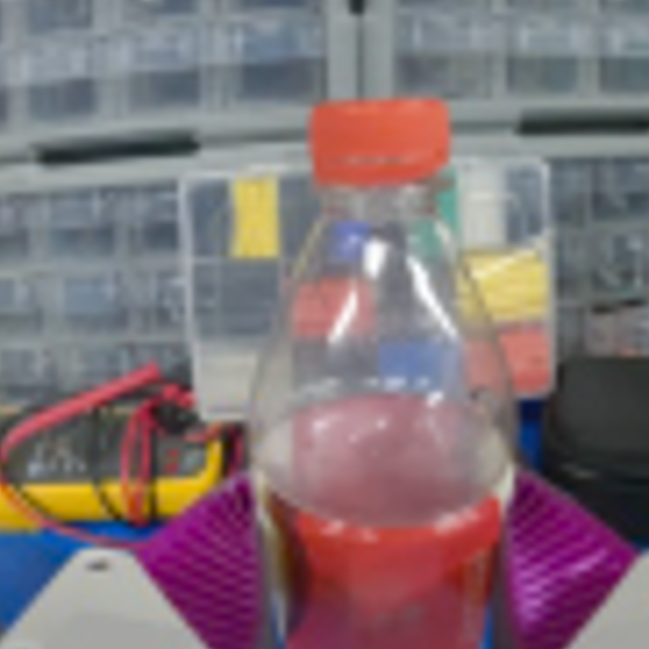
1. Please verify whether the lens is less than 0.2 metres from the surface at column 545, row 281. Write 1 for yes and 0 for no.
0
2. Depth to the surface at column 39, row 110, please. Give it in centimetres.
31.7 centimetres
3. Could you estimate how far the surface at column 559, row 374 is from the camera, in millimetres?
321 millimetres
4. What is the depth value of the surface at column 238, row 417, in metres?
0.327 metres
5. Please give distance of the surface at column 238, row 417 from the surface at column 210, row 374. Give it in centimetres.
2.7 centimetres
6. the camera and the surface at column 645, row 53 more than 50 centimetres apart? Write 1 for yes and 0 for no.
0
